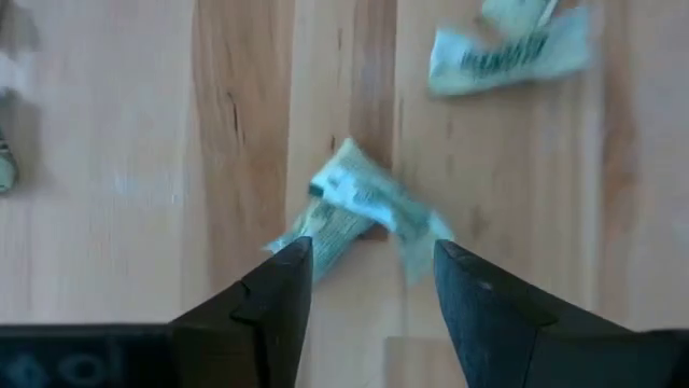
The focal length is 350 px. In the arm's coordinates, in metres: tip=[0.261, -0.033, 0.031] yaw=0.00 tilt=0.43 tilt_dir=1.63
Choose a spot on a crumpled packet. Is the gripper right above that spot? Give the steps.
Crumpled packet: at (361, 205)
Going straight down, the gripper lands at: (373, 250)
Offset right in the image ≈ -0.005 m
Offset up in the image ≈ 0.018 m
Image right, in the arm's axes = (cos(yaw), sin(yaw)) = (cos(0.00), sin(0.00)) = (1.000, 0.000)
Image up, in the arm's axes = (-sin(yaw), cos(yaw)) = (0.000, 1.000)
Move = offset right * image right + offset up * image up = -0.005 * (1.000, 0.000) + 0.018 * (0.000, 1.000) = (-0.005, 0.018) m
New position = tip + move = (0.261, -0.033) + (-0.005, 0.018) = (0.256, -0.015) m
Distance to move = sqrt((-0.005)^2 + 0.018^2) = 0.019 m
Lined up (within 0.02 m)? 0.019 < 0.02, so yes
